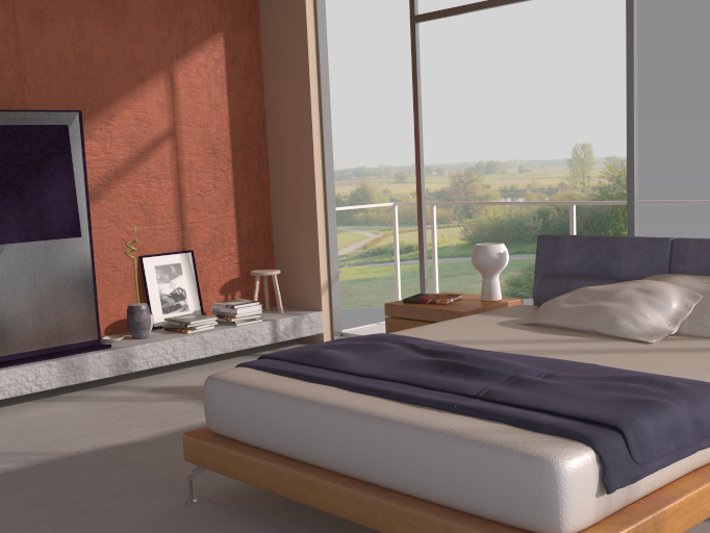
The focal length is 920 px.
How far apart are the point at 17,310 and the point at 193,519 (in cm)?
261

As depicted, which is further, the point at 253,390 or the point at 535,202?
the point at 535,202

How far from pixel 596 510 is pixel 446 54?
2221 centimetres

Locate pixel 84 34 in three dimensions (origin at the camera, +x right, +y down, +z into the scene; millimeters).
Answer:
(-1888, -1616, 6515)

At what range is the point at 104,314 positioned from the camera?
6.70 m

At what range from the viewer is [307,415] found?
3353 mm

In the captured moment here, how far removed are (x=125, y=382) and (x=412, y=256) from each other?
1840 cm

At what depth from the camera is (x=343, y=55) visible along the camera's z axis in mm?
23819

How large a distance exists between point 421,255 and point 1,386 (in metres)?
2.96

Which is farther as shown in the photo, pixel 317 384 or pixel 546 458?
pixel 317 384

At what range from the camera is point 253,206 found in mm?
7572

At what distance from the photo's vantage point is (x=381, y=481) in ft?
10.2

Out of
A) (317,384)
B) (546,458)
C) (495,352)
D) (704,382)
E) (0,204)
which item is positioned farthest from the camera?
(0,204)

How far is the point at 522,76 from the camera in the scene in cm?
2414

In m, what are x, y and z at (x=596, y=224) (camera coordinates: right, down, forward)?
(6.43, -1.12, 24.67)

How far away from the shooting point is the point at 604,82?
79.7 ft

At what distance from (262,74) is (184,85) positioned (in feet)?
2.50

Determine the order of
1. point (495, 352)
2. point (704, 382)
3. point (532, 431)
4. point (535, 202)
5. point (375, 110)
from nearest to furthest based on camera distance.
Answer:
point (532, 431) → point (704, 382) → point (495, 352) → point (535, 202) → point (375, 110)

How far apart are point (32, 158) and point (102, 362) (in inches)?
54.4

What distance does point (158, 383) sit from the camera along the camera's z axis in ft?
20.6

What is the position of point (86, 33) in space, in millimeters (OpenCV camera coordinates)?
(-1877, -1627, 6528)

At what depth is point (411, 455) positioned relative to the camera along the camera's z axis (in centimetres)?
297

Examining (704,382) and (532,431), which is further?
(704,382)
